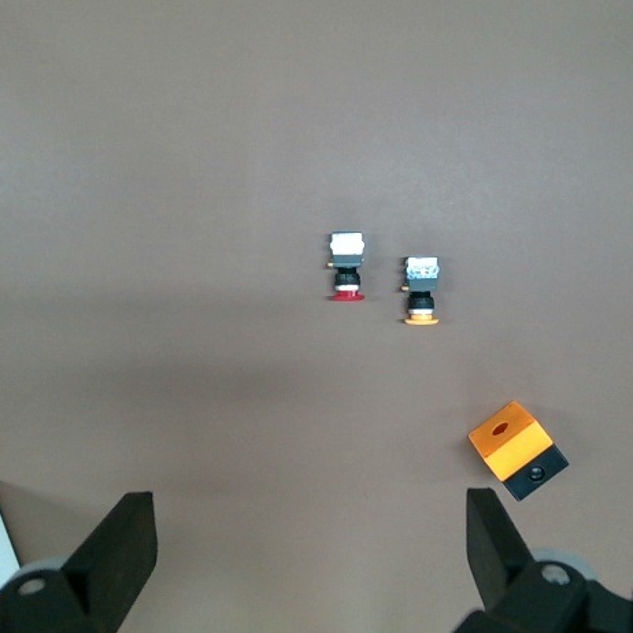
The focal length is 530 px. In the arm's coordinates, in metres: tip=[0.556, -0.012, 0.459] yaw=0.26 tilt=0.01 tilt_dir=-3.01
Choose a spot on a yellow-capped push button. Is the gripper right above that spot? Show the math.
Yellow-capped push button: pixel (421, 291)
Spot straight below the gripper: (335, 312)
Gap right in the picture ~ 0.097 m
Gap up in the picture ~ 0.026 m
Picture right, in the arm's axes = (cos(yaw), sin(yaw)) = (cos(0.26), sin(0.26)) = (0.966, 0.257)
Picture up, in the arm's axes = (-sin(yaw), cos(yaw)) = (-0.257, 0.966)
Move = gap right * picture right + gap up * picture up = 0.097 * (0.966, 0.257) + 0.026 * (-0.257, 0.966) = (0.087, 0.050) m
Goal = tip + move = (0.556, -0.012) + (0.087, 0.050) = (0.643, 0.038) m
Length of the move = sqrt(0.087**2 + 0.050**2) = 0.100 m
Lined up (within 0.02 m)? 0.100 >= 0.02, so no
